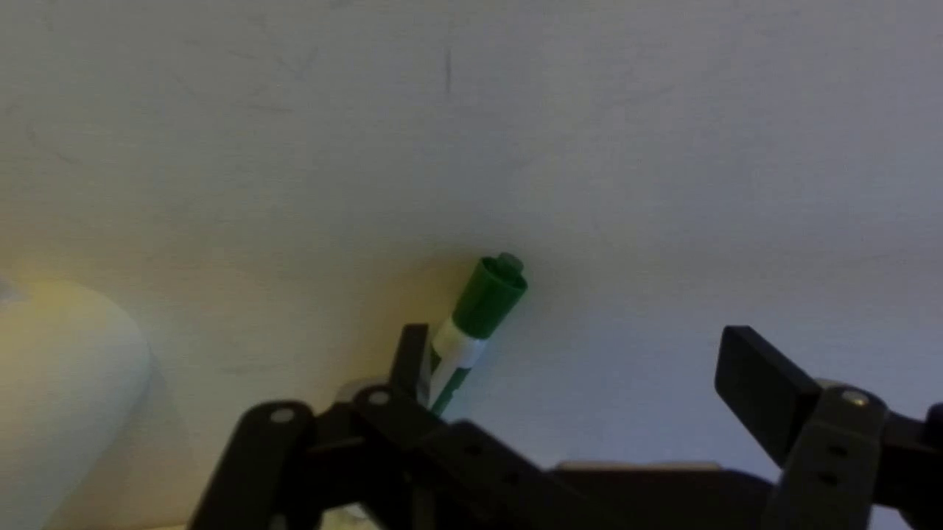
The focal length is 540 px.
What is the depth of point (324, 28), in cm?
16.2
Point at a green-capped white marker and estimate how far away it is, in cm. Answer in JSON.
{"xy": [482, 304], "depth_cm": 18.0}
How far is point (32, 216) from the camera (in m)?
0.193
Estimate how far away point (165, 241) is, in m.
0.194
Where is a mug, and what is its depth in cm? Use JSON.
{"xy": [66, 397], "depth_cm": 17.0}
